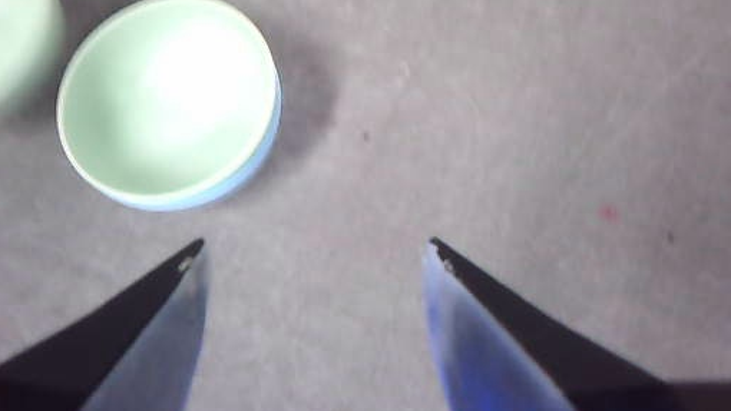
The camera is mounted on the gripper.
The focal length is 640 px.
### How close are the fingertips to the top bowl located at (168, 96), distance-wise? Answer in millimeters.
343 mm

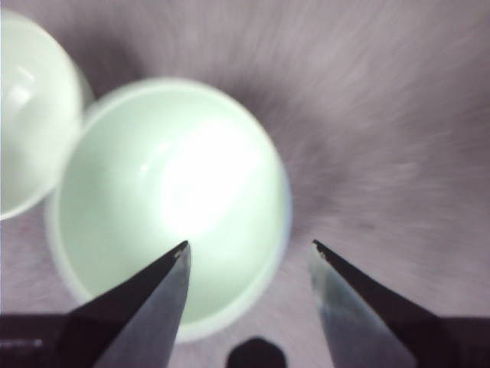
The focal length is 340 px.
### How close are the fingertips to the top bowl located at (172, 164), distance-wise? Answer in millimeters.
134 mm

